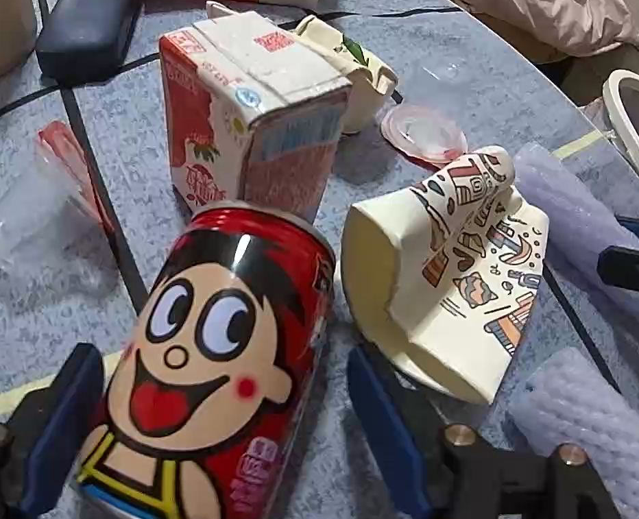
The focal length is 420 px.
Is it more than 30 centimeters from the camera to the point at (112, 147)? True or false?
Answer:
false
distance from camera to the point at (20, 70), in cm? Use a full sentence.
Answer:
Relative to the camera, the point at (20, 70) sits at a depth of 18.7 centimeters.
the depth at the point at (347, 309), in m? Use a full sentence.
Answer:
The point at (347, 309) appears at a camera distance of 0.153 meters.
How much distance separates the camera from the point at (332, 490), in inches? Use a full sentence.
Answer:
The point at (332, 490) sits 4.8 inches from the camera.
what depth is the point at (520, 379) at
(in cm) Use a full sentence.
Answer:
The camera sees the point at (520, 379) at a depth of 15.4 centimeters.
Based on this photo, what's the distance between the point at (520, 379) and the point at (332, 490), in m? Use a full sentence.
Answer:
The straight-line distance between the point at (520, 379) and the point at (332, 490) is 0.087 meters.
